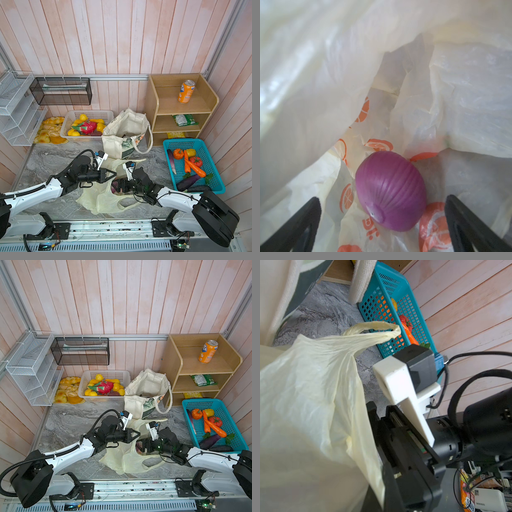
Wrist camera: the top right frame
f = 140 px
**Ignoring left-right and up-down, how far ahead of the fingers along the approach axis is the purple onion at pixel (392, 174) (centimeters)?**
About 2.7 cm along the axis.

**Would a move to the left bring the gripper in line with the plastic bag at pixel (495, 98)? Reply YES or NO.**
NO.

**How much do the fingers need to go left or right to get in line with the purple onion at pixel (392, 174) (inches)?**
For the purple onion at pixel (392, 174): 0.4 in right.

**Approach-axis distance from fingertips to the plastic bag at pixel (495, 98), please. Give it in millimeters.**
The plastic bag at pixel (495, 98) is 18 mm ahead.

